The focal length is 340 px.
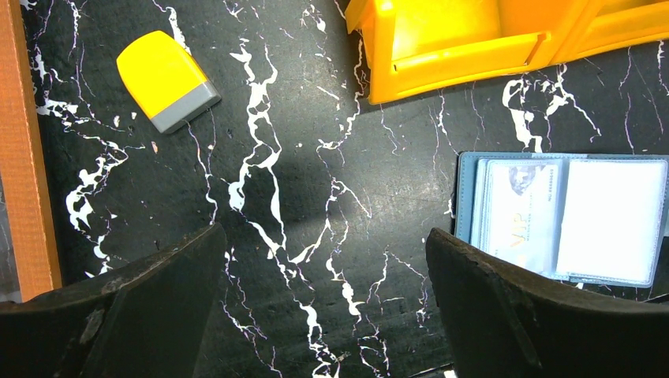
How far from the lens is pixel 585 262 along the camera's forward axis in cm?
26.5

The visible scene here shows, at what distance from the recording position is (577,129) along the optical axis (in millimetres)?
263

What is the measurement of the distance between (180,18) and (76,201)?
0.466 ft

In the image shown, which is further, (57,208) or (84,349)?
(57,208)

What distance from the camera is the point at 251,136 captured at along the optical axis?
0.775 feet

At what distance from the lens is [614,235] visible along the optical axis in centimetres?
25.5

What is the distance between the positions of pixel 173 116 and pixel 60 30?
9.3 centimetres

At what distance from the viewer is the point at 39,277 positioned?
0.211 m

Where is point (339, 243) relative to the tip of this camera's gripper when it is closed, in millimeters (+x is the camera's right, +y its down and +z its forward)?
(11, 21, 107)

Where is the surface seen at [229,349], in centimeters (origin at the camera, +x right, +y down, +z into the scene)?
(-7.6, 12.1, 26.0)

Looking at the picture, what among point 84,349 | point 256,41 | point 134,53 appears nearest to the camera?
point 84,349

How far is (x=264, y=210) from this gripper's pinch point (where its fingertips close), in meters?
0.106

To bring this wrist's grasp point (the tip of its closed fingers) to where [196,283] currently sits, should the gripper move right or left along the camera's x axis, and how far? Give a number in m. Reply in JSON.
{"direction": "left", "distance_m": 0.044}

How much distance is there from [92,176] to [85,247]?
5.1 cm

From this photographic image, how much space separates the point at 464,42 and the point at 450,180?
0.099 metres

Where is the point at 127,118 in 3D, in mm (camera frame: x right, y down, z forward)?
(-134, -49, 225)

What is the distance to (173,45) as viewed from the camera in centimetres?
20.3

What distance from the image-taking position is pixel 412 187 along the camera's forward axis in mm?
256

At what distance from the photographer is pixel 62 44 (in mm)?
214

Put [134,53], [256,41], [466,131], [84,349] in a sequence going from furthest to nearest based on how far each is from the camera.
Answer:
[466,131]
[256,41]
[134,53]
[84,349]

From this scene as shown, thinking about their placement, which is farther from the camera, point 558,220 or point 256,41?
point 558,220

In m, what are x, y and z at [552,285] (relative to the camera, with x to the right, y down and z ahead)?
(0.056, 0.023, 0.084)

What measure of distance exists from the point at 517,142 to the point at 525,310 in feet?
0.723

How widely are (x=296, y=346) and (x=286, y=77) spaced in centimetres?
20.2

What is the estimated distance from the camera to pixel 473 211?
25.6 cm

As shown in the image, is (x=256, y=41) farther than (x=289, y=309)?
No

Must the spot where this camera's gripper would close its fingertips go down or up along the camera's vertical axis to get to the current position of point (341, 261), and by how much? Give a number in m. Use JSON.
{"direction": "down", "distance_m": 0.035}
